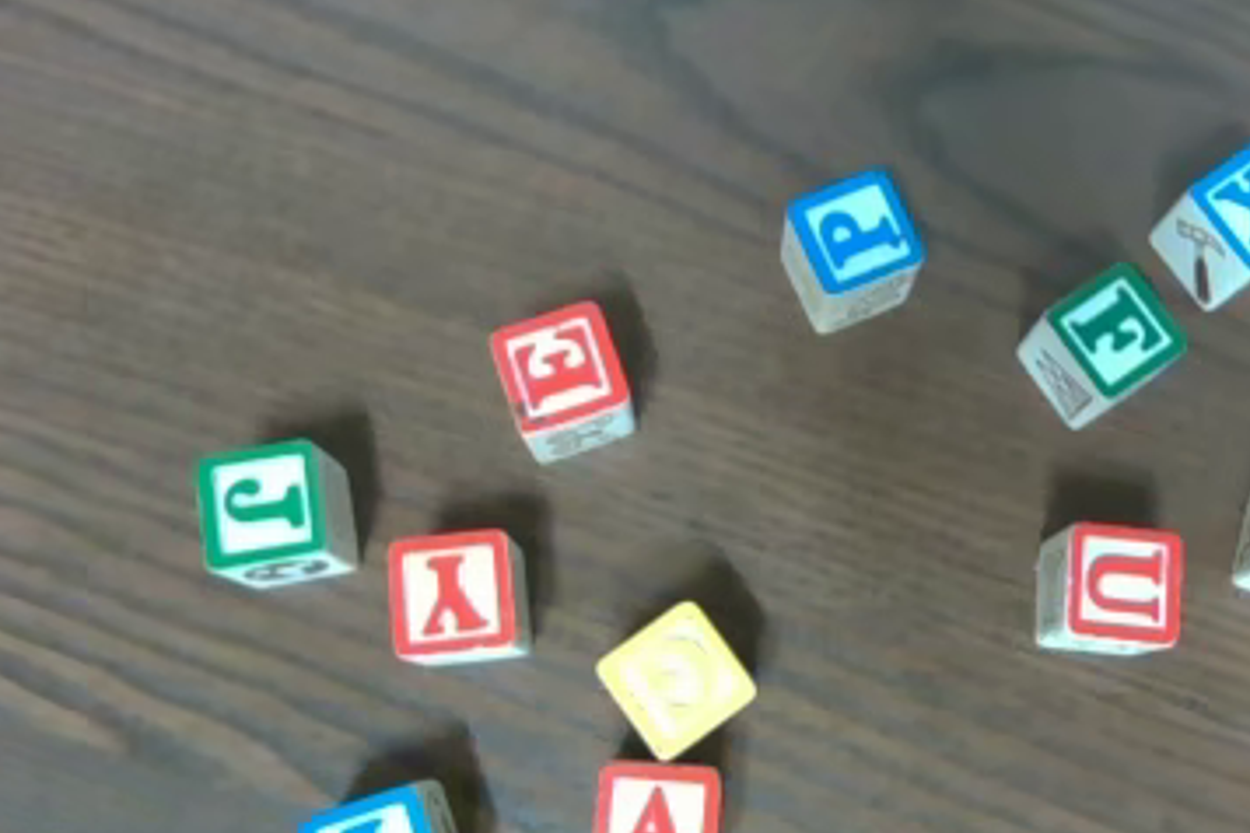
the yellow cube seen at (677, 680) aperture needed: 1.2 inches
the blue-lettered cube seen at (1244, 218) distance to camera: 12.4 inches
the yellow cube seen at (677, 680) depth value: 11.2 inches
